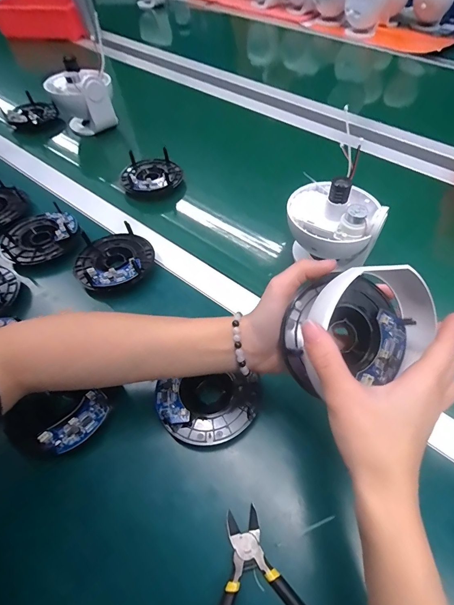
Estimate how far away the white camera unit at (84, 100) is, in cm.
62.7
